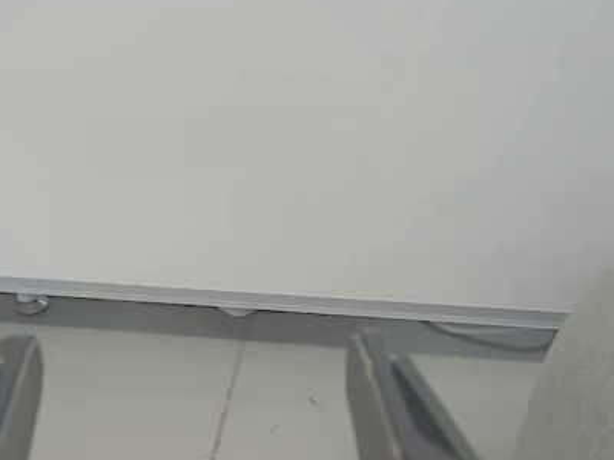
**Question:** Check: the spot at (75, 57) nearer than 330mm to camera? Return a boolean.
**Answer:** false

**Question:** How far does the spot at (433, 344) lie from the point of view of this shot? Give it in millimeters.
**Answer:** 819mm

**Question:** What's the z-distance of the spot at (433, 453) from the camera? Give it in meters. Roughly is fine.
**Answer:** 0.09m

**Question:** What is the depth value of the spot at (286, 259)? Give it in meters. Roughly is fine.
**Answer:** 0.74m

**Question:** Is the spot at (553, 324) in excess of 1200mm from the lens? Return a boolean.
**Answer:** false

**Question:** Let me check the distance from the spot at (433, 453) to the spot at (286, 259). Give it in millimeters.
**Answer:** 649mm

